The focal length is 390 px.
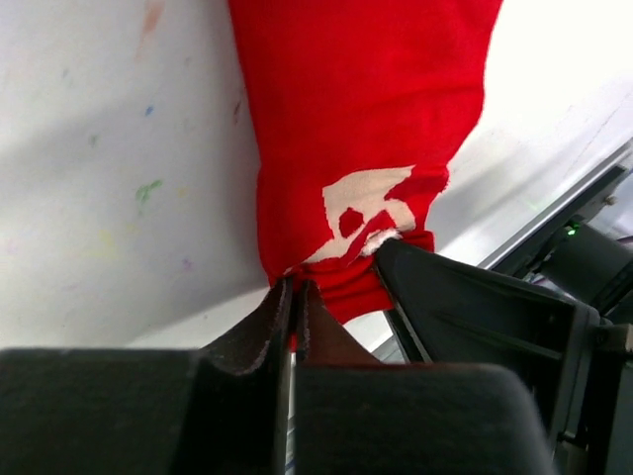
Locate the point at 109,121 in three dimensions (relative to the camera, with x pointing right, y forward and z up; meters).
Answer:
(-0.043, 0.079, 0.025)

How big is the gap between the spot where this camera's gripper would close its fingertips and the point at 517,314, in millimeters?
90

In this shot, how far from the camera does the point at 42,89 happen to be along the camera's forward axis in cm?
6.9

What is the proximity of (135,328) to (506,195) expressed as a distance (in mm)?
229

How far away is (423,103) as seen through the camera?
0.388 feet

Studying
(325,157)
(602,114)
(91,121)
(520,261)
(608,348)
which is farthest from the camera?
(520,261)

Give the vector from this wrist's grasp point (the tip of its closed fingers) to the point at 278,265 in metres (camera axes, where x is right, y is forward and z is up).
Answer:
(-0.007, -0.014, 0.009)

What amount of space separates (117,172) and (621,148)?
0.431 m

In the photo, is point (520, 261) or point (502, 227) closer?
point (502, 227)

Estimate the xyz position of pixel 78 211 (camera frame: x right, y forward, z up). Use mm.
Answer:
(-54, 87, 7)

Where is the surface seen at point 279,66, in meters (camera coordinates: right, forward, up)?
(-0.008, 0.091, 0.041)

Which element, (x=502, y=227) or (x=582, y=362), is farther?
(x=502, y=227)

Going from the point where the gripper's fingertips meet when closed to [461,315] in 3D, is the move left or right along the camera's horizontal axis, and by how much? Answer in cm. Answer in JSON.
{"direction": "right", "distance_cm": 6.5}

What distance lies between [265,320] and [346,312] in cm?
6.7

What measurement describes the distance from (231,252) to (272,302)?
0.024 meters

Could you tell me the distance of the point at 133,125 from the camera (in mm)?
83

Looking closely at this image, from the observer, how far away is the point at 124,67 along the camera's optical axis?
0.246 feet

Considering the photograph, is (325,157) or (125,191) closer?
(125,191)

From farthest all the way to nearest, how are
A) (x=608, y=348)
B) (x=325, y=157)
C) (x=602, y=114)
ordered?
(x=602, y=114) → (x=608, y=348) → (x=325, y=157)

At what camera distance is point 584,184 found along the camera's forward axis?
352 mm

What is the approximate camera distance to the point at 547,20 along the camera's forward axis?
153 mm

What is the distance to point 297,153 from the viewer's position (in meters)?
0.109

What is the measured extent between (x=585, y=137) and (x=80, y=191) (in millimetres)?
316

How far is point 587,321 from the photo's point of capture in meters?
0.146

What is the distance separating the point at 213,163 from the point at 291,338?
0.162ft

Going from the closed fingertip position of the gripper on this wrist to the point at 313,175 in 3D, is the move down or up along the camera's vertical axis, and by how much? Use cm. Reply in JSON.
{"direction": "up", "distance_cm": 3.7}

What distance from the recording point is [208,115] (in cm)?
9.2
